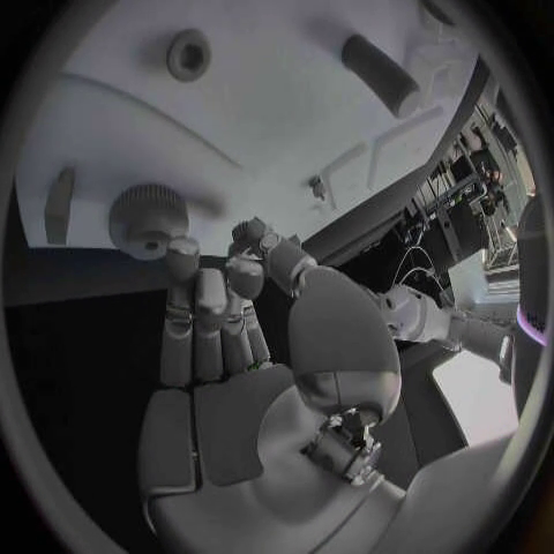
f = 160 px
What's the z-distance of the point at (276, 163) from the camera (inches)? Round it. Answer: 4 in
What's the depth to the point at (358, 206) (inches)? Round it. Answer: 11 in
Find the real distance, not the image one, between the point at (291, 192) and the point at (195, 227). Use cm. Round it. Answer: 10 cm
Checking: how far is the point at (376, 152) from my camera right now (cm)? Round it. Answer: 13 cm
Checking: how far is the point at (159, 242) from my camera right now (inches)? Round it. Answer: 4 in
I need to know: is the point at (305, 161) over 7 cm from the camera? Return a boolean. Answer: true
